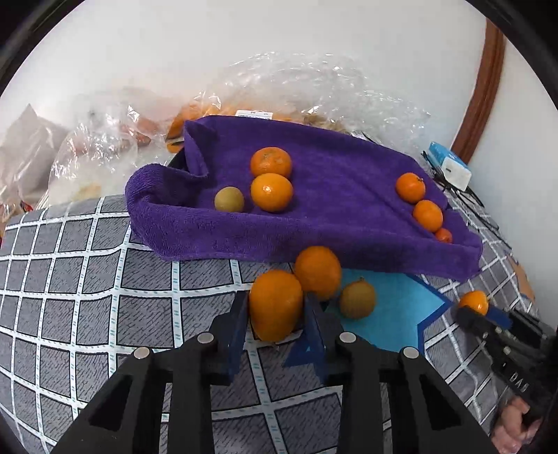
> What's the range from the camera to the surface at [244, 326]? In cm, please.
9.6 centimeters
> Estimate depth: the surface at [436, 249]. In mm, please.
148 millimeters
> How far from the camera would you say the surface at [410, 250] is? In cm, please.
14.8 centimeters
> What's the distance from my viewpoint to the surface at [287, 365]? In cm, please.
10.9 centimeters
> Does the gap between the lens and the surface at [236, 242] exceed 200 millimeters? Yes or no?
No
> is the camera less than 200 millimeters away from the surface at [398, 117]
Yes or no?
No
